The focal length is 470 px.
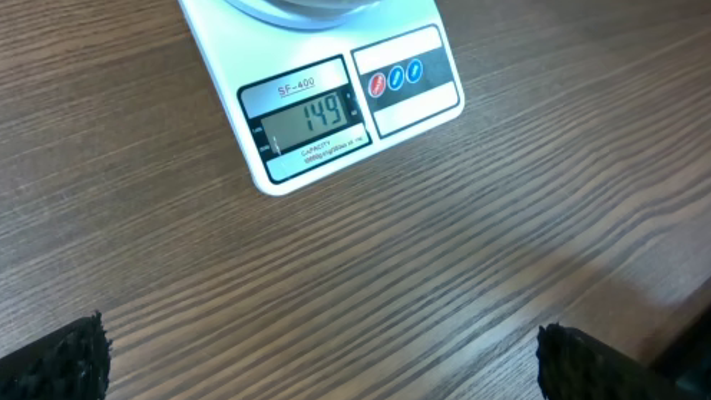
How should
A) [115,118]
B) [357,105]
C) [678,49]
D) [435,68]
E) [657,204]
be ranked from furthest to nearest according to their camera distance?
[678,49] > [657,204] > [435,68] > [357,105] > [115,118]

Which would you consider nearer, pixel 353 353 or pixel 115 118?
pixel 115 118

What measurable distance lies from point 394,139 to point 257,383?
161mm

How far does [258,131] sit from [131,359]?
0.435ft

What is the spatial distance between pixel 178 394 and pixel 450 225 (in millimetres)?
192

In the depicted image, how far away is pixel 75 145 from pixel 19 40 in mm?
57

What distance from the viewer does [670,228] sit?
412 millimetres

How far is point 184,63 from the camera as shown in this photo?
0.817ft

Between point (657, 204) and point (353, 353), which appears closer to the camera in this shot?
point (353, 353)

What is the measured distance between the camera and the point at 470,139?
0.328 meters

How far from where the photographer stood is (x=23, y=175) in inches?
8.47

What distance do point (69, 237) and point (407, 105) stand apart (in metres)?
0.200

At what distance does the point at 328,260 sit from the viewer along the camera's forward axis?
0.279 metres

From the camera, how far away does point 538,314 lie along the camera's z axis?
34.4cm

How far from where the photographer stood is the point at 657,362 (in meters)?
0.393

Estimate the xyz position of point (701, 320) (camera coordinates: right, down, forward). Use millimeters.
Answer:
(302, 105, 420)

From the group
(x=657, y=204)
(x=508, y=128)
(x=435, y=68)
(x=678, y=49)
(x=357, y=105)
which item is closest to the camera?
(x=357, y=105)

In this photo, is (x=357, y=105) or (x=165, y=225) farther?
(x=357, y=105)

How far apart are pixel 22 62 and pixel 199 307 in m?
0.151

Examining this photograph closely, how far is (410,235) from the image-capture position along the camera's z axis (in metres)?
0.303

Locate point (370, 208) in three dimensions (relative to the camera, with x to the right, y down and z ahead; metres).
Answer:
(0.009, 0.005, 0.292)

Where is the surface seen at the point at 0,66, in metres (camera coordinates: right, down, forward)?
(-0.172, -0.064, 0.213)

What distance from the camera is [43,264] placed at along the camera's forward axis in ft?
0.712
